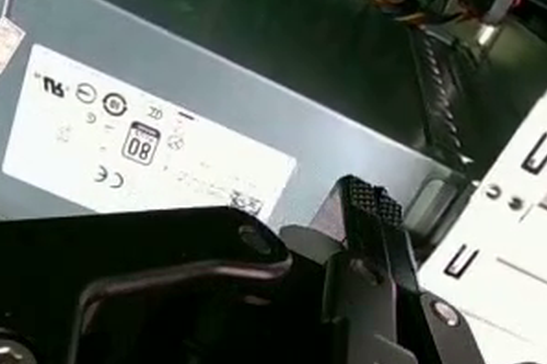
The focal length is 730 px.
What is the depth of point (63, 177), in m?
0.215
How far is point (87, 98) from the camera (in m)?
0.201
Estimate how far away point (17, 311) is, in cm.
7.9
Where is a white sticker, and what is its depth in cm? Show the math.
Pixel: (104, 146)
Endpoints: (17, 107), (269, 216)
Span in the image = √((269 − 17)² + (216 − 107)²) = 275 px
Real span ≈ 7.7 cm
Depth = focal length × real span ÷ span in the image = 730 × 7.7 ÷ 275 = 20.4 cm
